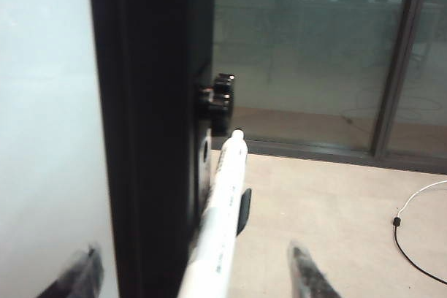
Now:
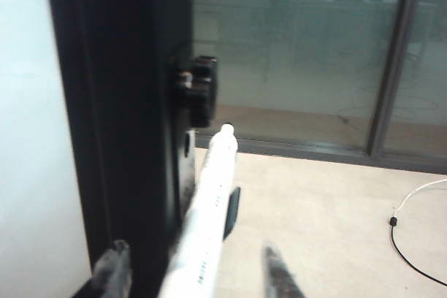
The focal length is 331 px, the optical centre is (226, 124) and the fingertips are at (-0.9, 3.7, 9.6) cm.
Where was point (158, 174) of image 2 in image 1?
[182, 178]
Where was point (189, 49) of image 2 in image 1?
[210, 67]
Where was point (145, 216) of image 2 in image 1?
[169, 215]
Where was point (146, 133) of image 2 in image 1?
[173, 142]
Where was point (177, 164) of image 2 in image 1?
[197, 169]
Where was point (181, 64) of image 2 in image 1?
[204, 81]
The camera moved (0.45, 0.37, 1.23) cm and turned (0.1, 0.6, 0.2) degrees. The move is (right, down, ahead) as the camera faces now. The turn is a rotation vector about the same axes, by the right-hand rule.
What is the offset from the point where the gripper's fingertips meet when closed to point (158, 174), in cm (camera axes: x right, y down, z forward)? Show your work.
Same point in image 1: (182, 178)
Lens distortion: small
With the camera's turn undone = (182, 178) rotated by (-0.1, -0.6, -0.2) degrees = (179, 179)
Shift in x = 179 - 158 = 21 px
Pixels from centre = 179 - 226 = -47 px
Depth = (focal length * move right - pixels from centre * move ahead) / shift = (331 * 0.45 - (-47) * 1.23) / 21 = (148.95 - (-57.81)) / 21 = 206.76 / 21 = 9.8 cm
Right of the camera = (x - centre x) * depth / focal length = (158 - 226) * 9.8 / 331 = -2.0 cm
Down from the camera = (y - centre y) * depth / focal length = (174 - 124) * 9.8 / 331 = 1.5 cm
From the fingertips = (right, down, depth) - fingertips = (-2.0, 1.5, 9.8) - (-0.9, 3.7, 9.6) = (-1.1, -2.2, 0.2) cm
Between the fingers? maybe
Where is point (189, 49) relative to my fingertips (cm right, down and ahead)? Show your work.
Same point in image 1: (210, 67)
Lens distortion: small
With the camera's turn undone = (210, 67) rotated by (-0.1, -0.6, -0.2) degrees = (206, 68)
Shift in y = 68 - 49 = 19 px
Pixels from centre = 68 - 124 = -56 px
Depth = (focal length * move down - pixels from centre * move ahead) / shift = (331 * 0.37 - (-56) * 1.23) / 19 = (122.47 - (-68.88)) / 19 = 191.35 / 19 = 10.1 cm
Right of the camera = (x - centre x) * depth / focal length = (189 - 226) * 10.1 / 331 = -1.1 cm
Down from the camera = (y - centre y) * depth / focal length = (49 - 124) * 10.1 / 331 = -2.3 cm
From the fingertips = (right, down, depth) - fingertips = (-1.1, -2.3, 10.1) - (-0.9, 3.7, 9.6) = (-0.2, -6.0, 0.5) cm
Between the fingers? no
